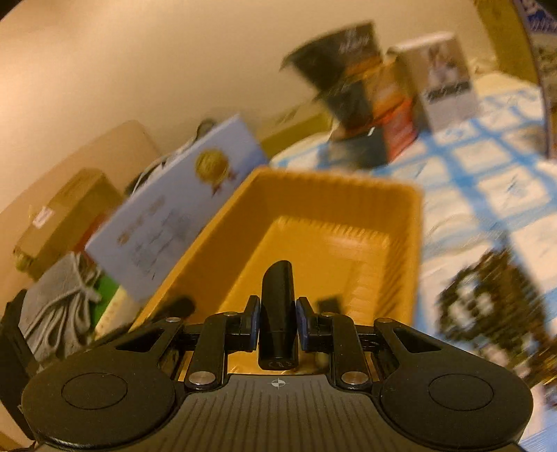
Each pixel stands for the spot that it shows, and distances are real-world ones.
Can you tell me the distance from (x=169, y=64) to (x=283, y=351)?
1.326m

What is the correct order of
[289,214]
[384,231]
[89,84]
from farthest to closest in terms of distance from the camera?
[89,84], [289,214], [384,231]

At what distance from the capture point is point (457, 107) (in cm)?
37.1

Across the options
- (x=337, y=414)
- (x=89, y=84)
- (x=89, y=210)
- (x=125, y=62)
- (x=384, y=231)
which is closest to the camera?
(x=337, y=414)

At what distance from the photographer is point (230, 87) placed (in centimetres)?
100.2

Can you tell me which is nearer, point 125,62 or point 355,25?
point 355,25

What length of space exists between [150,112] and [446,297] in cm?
144.4

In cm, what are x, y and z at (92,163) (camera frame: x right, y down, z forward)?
(-83.8, -34.8, 92.3)

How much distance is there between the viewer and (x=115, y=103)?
110.9cm

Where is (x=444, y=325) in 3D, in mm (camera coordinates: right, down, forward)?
(142, 73, 181)

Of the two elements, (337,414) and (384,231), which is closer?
(337,414)

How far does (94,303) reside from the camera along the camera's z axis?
365 mm

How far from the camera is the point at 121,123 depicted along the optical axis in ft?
3.603

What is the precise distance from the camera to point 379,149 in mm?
419

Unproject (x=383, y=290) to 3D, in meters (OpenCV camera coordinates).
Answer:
(0.104, 0.049, 0.236)

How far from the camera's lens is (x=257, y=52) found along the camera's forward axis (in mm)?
877

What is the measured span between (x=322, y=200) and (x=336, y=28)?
3.012 feet

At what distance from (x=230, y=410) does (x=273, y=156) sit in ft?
2.674

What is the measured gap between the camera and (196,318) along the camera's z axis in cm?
25.7

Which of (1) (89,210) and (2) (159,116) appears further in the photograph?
(2) (159,116)

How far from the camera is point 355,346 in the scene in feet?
0.232

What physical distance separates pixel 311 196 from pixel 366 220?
0.244ft

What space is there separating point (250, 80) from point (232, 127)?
846mm
